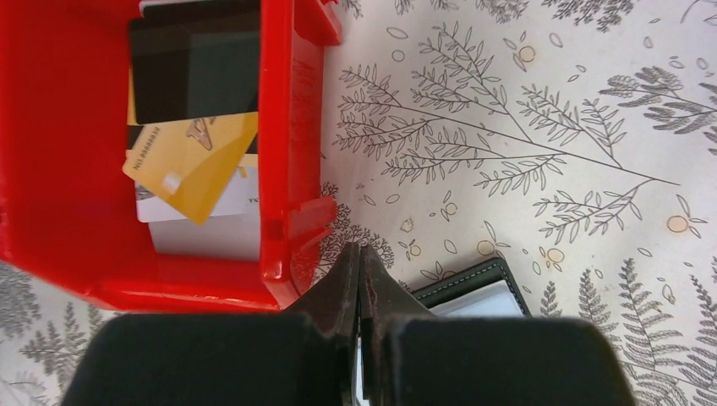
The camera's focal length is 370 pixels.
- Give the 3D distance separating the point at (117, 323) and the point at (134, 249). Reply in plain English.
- A straight line from the point at (117, 323) to the point at (134, 249) would be 19.1 cm long.
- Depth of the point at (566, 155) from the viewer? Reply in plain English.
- The z-distance from the camera to the point at (566, 155) is 17.6 cm.
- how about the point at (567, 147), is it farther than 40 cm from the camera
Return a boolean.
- False
